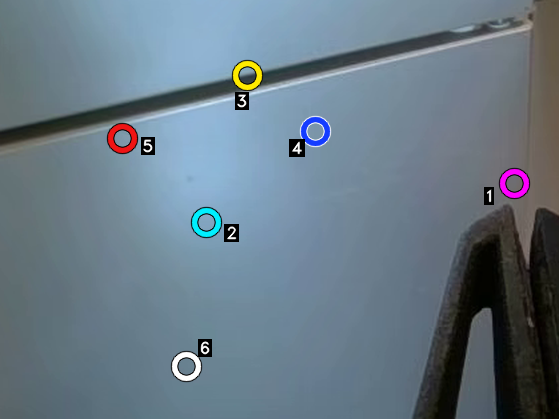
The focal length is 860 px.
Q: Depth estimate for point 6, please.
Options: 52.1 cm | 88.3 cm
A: 88.3 cm
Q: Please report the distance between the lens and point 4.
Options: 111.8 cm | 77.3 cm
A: 77.3 cm
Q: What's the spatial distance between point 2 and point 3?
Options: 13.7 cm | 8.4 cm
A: 13.7 cm
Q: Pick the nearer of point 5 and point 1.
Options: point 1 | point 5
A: point 5
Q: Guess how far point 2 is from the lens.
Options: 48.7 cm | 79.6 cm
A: 79.6 cm
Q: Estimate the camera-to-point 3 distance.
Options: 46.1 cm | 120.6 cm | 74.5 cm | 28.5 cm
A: 74.5 cm
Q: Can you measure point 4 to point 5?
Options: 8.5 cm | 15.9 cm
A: 15.9 cm
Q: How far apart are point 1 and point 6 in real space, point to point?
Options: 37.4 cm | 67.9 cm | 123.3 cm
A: 37.4 cm
